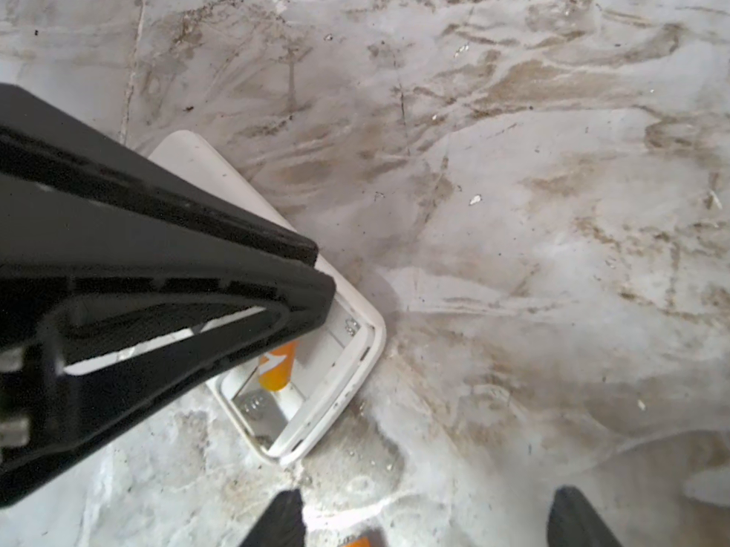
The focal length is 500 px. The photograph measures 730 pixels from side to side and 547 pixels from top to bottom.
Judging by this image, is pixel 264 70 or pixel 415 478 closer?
pixel 415 478

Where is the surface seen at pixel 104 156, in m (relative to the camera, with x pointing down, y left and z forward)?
(-0.024, 0.054, 0.112)

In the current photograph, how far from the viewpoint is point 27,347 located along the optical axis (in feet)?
0.328

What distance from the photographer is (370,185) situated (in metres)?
0.186

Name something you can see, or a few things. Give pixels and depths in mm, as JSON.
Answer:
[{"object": "held battery", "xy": [279, 367], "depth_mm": 169}, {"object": "remote control", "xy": [342, 398], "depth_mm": 165}]

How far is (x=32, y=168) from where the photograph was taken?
0.349 ft

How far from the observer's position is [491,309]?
154 millimetres

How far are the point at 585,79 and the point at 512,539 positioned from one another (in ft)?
0.440

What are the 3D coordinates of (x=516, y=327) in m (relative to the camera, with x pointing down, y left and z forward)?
(0.015, -0.046, 0.149)

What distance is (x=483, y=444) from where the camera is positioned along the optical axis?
0.146 meters

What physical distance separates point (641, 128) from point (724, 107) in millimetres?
24

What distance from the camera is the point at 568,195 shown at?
0.495 feet

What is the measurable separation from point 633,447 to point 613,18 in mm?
129

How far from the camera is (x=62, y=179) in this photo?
10.9cm

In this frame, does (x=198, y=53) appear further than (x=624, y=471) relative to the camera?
Yes

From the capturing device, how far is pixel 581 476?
0.132 m

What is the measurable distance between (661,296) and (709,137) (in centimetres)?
4.8

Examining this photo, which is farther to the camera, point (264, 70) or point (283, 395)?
point (264, 70)
